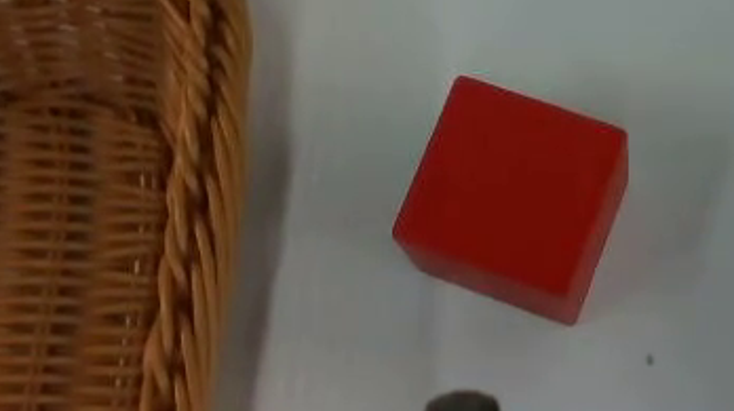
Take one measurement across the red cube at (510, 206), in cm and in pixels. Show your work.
Physical span ≈ 5.7 cm
Opposite edges: (479, 292), (547, 104)
Span in the image = √((547 - 479)² + (292 - 104)²) = 200 px
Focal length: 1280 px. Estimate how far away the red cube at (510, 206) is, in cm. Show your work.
Depth = focal length · physical span / span in the image = 1280 · 5.7 / 200 = 36.5 cm
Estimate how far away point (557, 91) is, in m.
0.397
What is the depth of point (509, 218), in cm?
33.3
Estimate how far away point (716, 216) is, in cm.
38.2
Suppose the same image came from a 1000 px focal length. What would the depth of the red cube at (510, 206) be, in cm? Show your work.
Depth = focal length · physical span / span in the image = 1000 · 5.7 / 200 = 28.5 cm
